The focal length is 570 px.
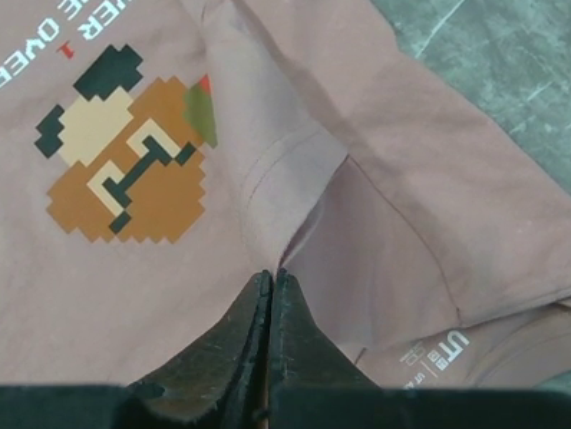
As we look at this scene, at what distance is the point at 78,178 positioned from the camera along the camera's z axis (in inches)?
13.13

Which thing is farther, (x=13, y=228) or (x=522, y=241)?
(x=13, y=228)

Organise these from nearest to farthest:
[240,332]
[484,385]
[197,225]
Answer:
1. [240,332]
2. [484,385]
3. [197,225]

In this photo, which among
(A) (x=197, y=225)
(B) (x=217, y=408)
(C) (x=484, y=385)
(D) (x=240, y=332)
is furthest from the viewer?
(A) (x=197, y=225)

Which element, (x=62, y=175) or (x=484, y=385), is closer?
(x=484, y=385)

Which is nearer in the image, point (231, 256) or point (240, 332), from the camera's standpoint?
point (240, 332)

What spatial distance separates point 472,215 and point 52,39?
0.882ft

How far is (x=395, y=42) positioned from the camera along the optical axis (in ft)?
1.032

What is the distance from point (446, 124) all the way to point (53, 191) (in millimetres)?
229

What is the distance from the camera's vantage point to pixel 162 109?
1.082 feet

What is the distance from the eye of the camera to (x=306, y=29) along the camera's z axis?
1.056 feet

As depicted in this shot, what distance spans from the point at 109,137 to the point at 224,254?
9.8 centimetres

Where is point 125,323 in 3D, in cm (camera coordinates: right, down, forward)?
(-9.1, 6.2, 32.0)

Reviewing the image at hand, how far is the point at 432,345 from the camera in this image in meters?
0.296

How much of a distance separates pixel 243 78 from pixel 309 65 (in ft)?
0.284

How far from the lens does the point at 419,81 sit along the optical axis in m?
0.310

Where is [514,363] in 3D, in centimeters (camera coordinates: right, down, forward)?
(11.9, 7.7, 28.9)

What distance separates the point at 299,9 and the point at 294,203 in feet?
0.551

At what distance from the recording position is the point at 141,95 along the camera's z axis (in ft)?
1.092

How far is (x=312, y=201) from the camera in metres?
0.199

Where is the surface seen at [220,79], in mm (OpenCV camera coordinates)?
(-29, -59, 248)

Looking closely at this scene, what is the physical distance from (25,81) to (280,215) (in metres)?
0.230

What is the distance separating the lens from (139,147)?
33.0cm
